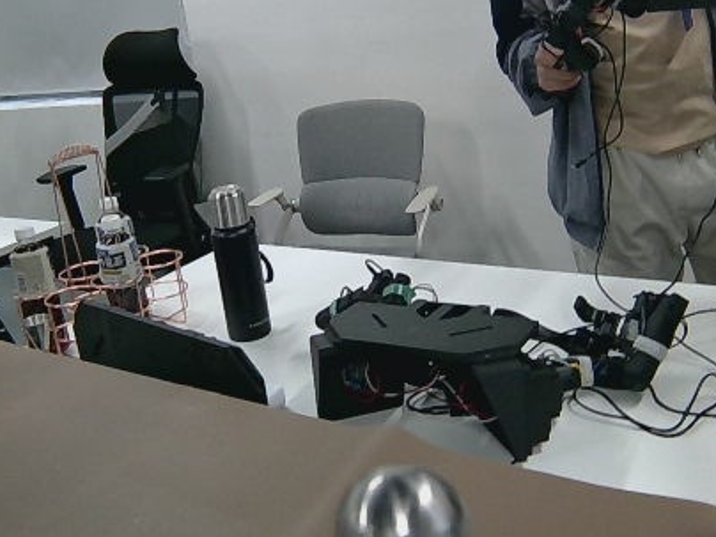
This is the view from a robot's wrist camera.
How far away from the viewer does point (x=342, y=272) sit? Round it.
60 inches
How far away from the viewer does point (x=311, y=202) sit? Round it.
107 inches
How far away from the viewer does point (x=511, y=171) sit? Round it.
107 inches
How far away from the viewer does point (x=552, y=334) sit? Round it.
43 inches
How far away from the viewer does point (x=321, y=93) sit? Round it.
117 inches
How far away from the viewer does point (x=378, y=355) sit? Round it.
40 inches
